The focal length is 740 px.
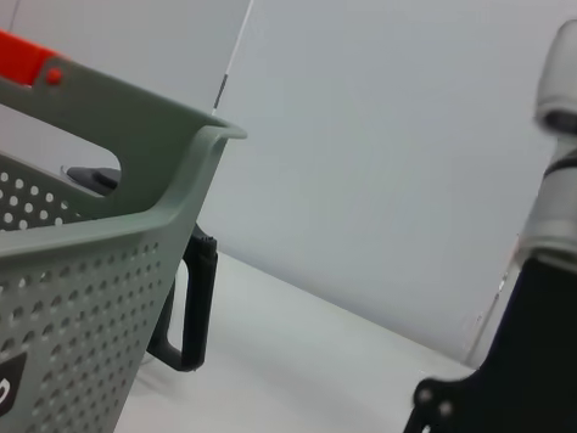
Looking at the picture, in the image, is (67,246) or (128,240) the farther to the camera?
(128,240)

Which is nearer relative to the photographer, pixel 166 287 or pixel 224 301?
pixel 166 287

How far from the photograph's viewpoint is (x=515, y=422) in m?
0.354

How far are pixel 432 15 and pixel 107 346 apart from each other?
66.6 centimetres

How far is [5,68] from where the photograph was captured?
1.330 ft

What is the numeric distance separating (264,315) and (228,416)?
0.255 meters

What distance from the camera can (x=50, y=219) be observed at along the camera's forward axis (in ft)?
1.333

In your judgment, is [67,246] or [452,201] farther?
[452,201]

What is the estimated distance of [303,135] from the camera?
2.988ft

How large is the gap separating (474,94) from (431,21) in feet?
0.316

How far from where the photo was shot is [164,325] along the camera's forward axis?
0.510 meters

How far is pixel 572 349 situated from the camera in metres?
0.353

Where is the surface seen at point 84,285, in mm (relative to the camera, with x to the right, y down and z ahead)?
(-69, 23, 249)

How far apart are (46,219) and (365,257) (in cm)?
55.1

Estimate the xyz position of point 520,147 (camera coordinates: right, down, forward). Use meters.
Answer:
(0.257, -0.077, 0.842)

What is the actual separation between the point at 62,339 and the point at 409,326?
692 millimetres

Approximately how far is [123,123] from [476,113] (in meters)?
0.555

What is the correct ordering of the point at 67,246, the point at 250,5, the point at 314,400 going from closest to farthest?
the point at 67,246 < the point at 314,400 < the point at 250,5

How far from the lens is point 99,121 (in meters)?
0.393

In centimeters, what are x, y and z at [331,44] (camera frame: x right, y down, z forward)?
(5.1, -20.6, 88.9)

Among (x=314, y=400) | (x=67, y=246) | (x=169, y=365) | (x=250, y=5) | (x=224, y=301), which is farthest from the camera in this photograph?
(x=250, y=5)

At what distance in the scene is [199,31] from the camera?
82.2 cm

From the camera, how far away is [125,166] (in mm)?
389
